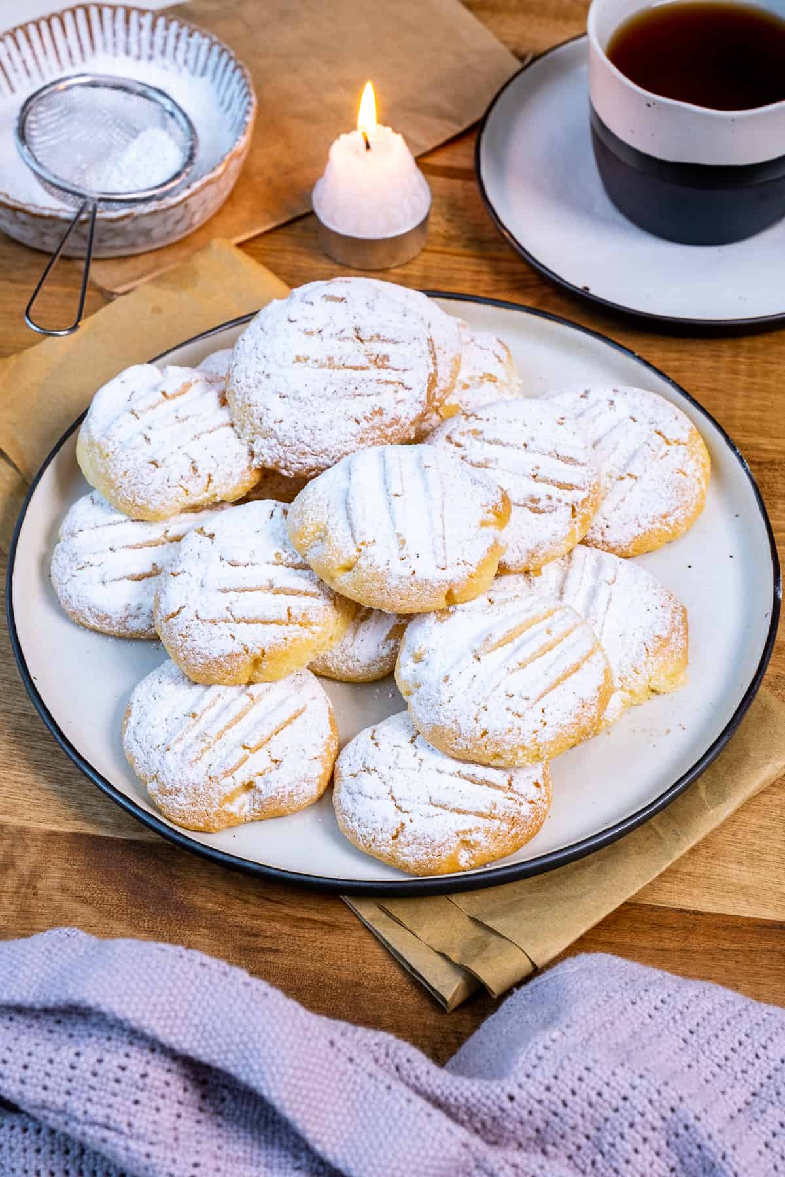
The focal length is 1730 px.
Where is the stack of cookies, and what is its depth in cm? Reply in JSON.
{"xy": [377, 570], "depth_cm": 52.0}
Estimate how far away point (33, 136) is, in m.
0.696
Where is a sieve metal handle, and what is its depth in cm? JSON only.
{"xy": [52, 267], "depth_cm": 69.2}
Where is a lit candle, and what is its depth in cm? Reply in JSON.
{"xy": [372, 195], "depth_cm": 66.5}
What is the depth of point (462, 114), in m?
0.728
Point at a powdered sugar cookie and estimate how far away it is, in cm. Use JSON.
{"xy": [401, 528], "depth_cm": 52.1}
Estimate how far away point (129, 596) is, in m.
0.567
